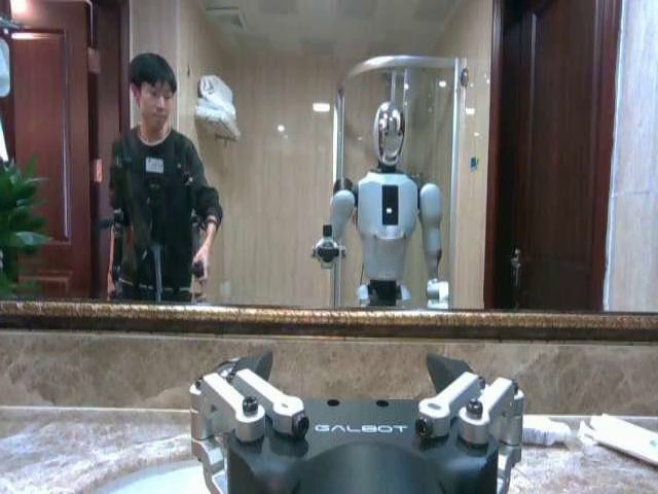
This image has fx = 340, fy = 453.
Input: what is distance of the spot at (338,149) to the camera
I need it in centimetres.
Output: 240.9 centimetres
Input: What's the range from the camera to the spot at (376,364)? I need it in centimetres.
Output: 46.1 centimetres
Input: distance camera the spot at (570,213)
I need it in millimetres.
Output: 998 millimetres
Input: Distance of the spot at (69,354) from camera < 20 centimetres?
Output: no
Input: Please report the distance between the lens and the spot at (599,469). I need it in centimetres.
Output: 37.5 centimetres
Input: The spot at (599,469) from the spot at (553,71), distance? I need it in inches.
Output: 42.9 inches
